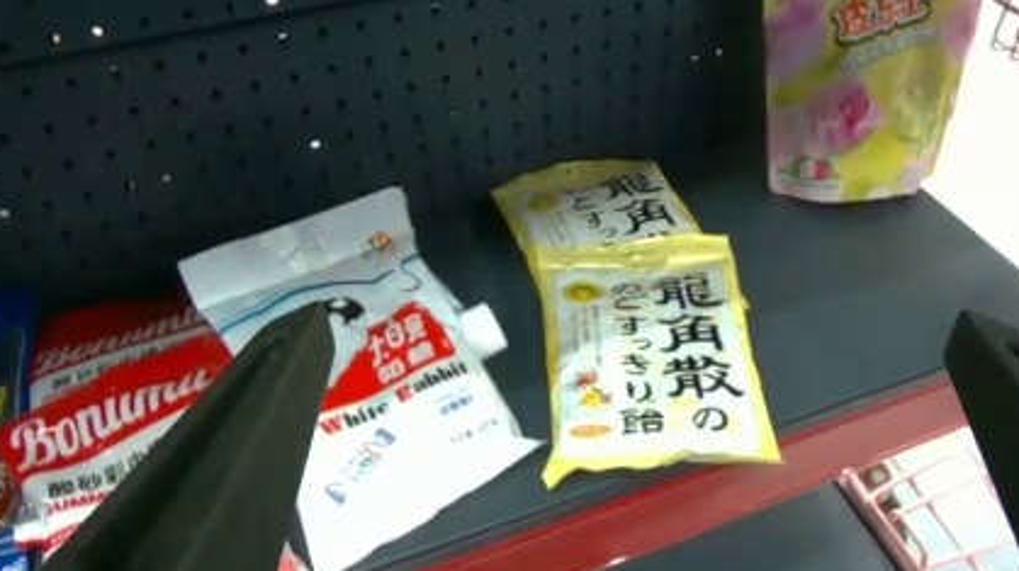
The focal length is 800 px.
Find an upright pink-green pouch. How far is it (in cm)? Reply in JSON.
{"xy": [864, 54], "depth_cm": 56.0}
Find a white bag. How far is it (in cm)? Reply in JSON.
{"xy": [368, 382], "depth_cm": 44.7}
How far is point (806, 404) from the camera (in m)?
0.485
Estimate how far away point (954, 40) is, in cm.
57.3
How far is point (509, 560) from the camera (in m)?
0.432
